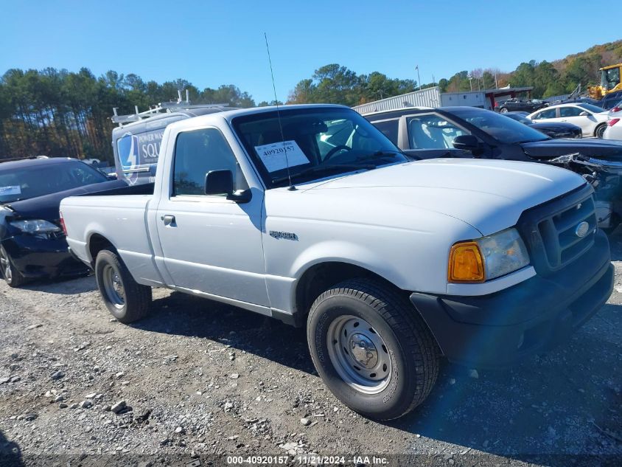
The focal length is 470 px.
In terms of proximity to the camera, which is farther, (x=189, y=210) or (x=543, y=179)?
(x=189, y=210)

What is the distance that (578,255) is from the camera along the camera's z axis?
8.96ft

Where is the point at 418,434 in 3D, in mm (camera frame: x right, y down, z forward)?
(609, 1131, 2640)

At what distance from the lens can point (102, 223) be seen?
4.65m

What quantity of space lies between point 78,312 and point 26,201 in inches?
97.5

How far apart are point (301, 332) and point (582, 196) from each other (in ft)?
7.97

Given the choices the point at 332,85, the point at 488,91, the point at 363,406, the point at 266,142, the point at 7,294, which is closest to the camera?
the point at 363,406

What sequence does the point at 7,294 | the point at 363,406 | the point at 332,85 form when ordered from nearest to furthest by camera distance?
the point at 363,406, the point at 7,294, the point at 332,85

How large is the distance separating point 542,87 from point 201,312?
78.4 m

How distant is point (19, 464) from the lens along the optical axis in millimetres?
2814

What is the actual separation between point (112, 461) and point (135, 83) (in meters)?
64.9

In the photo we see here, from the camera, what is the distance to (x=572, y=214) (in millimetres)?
2765

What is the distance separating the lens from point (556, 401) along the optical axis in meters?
2.74

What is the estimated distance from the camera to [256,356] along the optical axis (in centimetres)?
380

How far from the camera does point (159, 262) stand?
407 cm

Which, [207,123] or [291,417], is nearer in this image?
[291,417]

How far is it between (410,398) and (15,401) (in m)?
2.97

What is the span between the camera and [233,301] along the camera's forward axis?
356cm

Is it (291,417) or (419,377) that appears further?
(291,417)

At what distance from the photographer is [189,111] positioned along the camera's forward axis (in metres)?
9.49

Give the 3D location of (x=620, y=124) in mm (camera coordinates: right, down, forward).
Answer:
(6156, -2173, 9316)

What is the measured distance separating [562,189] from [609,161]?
307 centimetres

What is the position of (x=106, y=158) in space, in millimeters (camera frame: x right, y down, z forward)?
(-22962, -8357, 52547)
